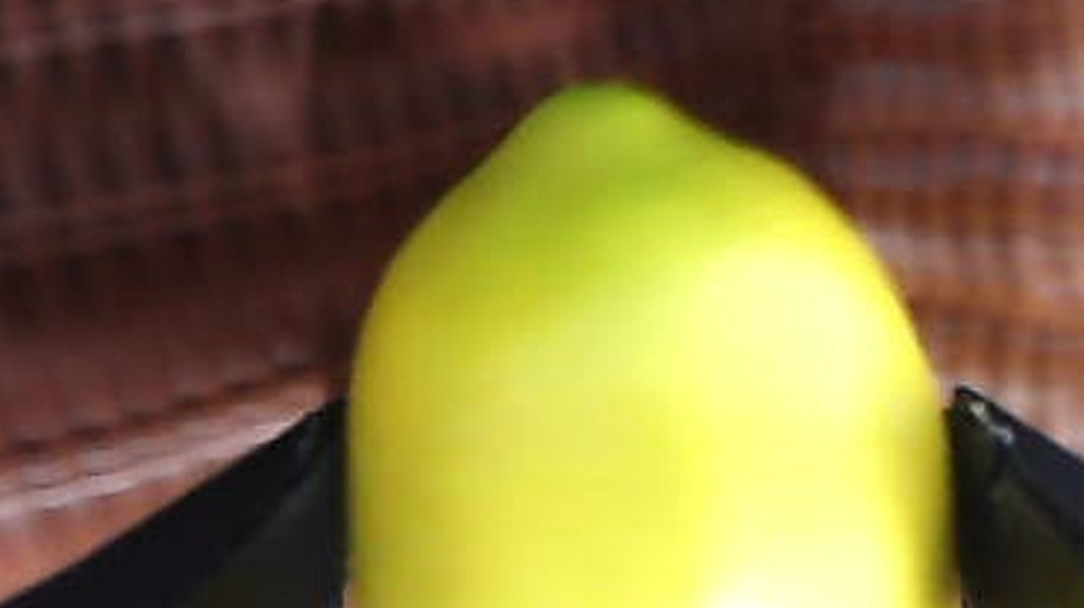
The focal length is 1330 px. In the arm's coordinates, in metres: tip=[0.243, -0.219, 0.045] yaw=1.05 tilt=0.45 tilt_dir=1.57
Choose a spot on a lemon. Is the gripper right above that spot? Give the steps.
Lemon: pixel (647, 491)
Spot straight below the gripper: (653, 438)
Offset right in the picture ≈ -0.012 m
Offset up in the picture ≈ 0.006 m, ignoring height (the point only appears below the landing spot because of the viewpoint)
Picture right, in the arm's axes = (cos(yaw), sin(yaw)) = (cos(1.05), sin(1.05)) = (0.498, 0.867)
Picture up, in the arm's axes = (-sin(yaw), cos(yaw)) = (-0.867, 0.498)
Move = offset right × picture right + offset up × picture up = -0.012 × (0.498, 0.867) + 0.006 × (-0.867, 0.498) = (-0.011, -0.007) m
Goal = tip + move = (0.243, -0.219) + (-0.011, -0.007) = (0.232, -0.226) m
Length of the move = √((-0.011)² + (-0.007)²) = 0.013 m
Lined up (within 0.02 m)? 0.013 < 0.02, so yes
